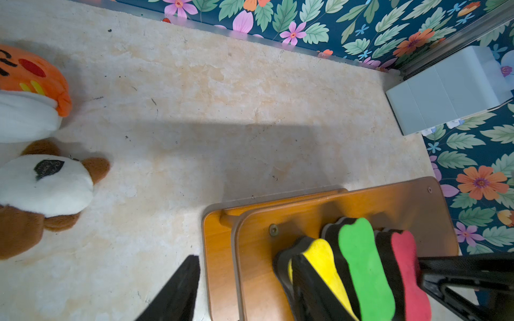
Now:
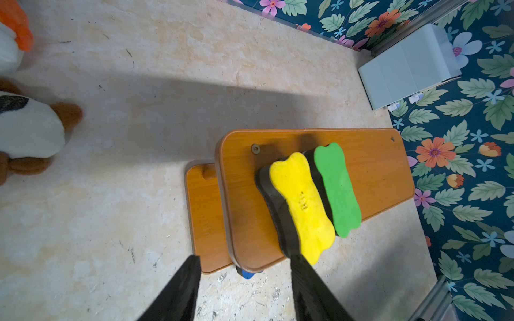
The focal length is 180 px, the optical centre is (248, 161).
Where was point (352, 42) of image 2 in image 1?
[378, 62]
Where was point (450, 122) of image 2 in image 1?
[500, 150]
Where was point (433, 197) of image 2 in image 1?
[480, 233]
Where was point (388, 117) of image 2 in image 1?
[421, 141]
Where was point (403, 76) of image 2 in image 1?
[439, 101]
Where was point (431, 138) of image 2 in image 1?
[476, 166]
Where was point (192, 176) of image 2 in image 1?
[209, 223]
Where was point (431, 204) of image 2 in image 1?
[478, 242]
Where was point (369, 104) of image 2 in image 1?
[399, 128]
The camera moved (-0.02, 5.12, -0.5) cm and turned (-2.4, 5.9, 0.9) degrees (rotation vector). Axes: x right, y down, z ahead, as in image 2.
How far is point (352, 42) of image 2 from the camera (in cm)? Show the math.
Same point in image 1: (378, 62)
Lens distortion: small, but non-square pixels can throw off triangulation
Depth ≈ 60.0 cm
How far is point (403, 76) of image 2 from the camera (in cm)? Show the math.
Same point in image 1: (439, 101)
Lens distortion: small, but non-square pixels can throw off triangulation
Depth ≈ 48.3 cm
